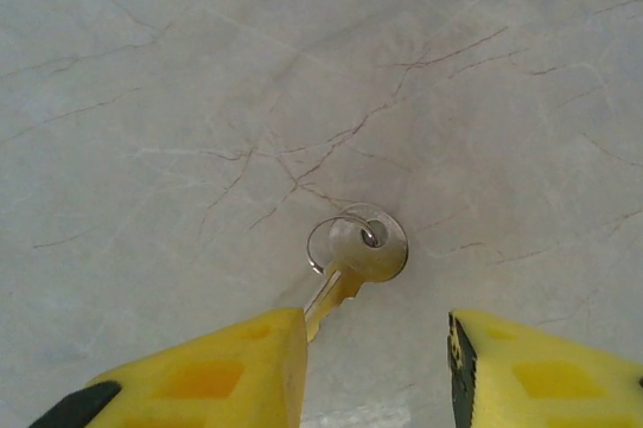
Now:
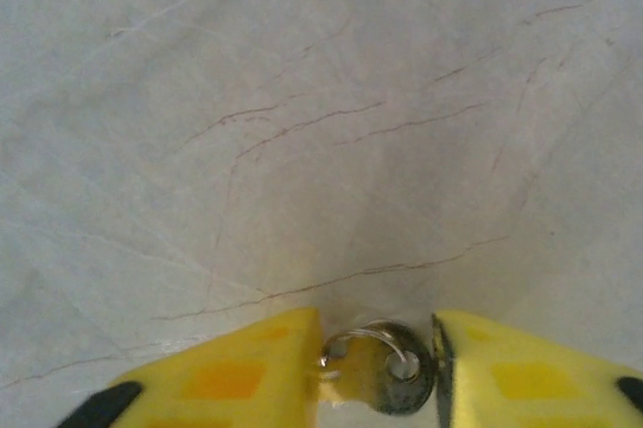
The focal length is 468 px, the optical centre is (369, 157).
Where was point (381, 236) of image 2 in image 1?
out of view
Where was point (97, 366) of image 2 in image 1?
out of view
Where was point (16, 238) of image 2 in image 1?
out of view
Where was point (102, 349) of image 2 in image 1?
out of view
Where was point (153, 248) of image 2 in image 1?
out of view
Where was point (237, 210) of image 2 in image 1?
out of view
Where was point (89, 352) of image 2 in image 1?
out of view
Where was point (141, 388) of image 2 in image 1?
on the gripper
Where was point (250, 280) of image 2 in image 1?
out of view
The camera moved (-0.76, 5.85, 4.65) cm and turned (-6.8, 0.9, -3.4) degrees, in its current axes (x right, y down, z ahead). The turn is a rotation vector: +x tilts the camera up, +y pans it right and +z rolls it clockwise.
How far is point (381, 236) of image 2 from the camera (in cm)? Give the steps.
In image 1: out of view, so can't triangulate
Depth ≈ 8.8 cm
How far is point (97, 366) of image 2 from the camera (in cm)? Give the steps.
In image 1: out of view, so can't triangulate
Depth ≈ 10.2 cm
